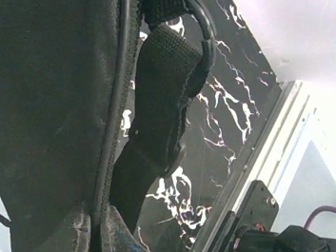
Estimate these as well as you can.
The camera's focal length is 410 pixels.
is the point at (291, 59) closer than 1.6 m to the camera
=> yep
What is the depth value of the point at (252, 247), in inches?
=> ~21 in
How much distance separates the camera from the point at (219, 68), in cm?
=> ~56 cm
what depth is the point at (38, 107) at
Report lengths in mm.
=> ~141 mm
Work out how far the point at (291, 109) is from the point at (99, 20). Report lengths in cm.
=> ~60 cm
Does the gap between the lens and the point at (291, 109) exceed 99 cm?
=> nope
